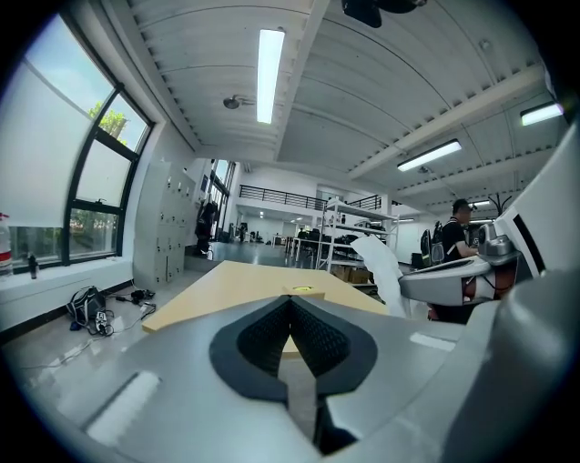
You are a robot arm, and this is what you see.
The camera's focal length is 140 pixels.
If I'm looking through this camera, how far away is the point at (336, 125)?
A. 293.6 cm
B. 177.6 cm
B
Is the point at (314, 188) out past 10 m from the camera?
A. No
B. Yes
A
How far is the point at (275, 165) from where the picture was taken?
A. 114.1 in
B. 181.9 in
A
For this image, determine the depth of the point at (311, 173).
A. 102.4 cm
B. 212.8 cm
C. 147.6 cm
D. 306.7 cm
D
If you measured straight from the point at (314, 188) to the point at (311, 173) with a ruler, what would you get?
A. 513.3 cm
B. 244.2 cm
B
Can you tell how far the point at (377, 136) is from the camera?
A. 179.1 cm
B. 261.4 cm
A
